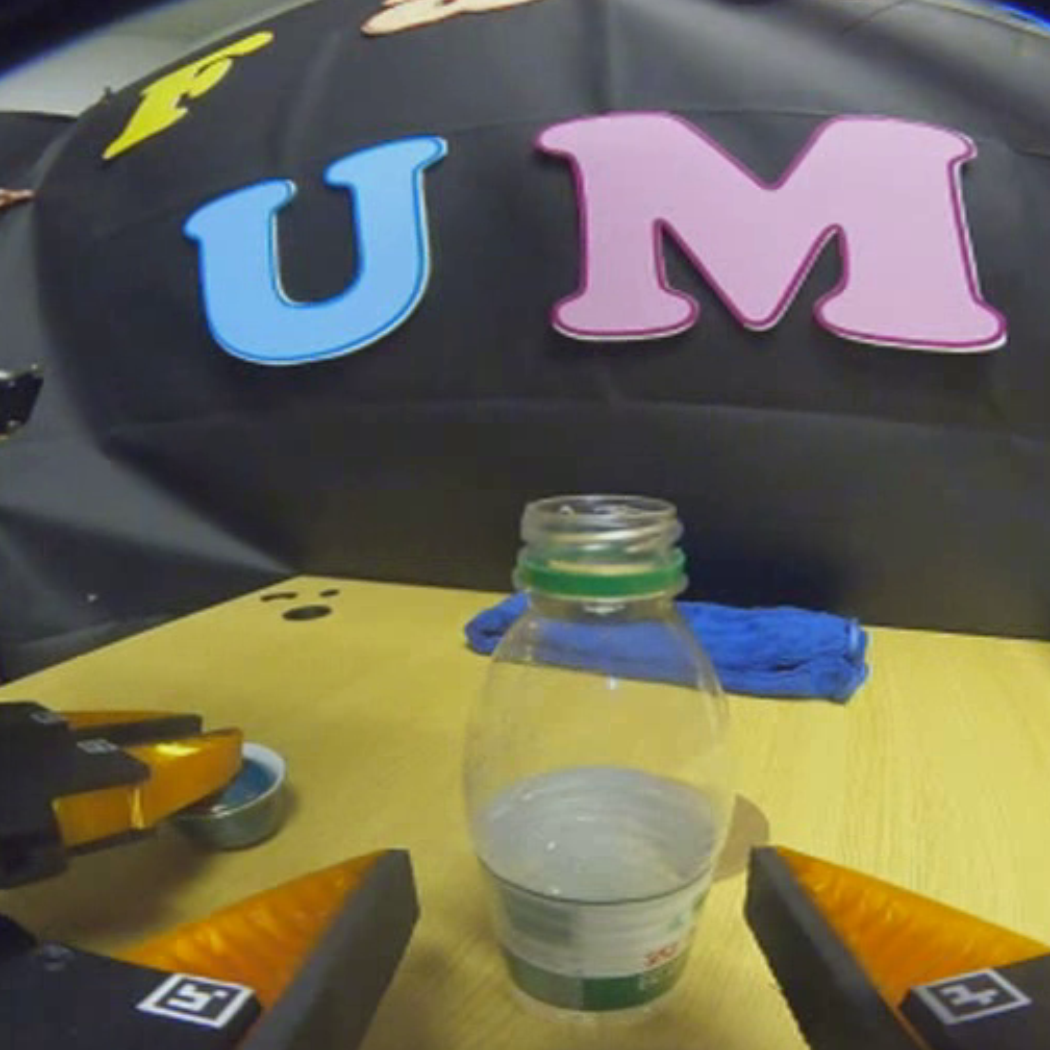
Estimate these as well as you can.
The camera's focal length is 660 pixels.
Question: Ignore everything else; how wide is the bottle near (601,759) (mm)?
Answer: 59

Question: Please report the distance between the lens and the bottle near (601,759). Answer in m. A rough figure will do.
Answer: 0.13

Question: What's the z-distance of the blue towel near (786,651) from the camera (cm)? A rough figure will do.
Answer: 46

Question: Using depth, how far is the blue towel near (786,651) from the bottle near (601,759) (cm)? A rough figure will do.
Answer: 35

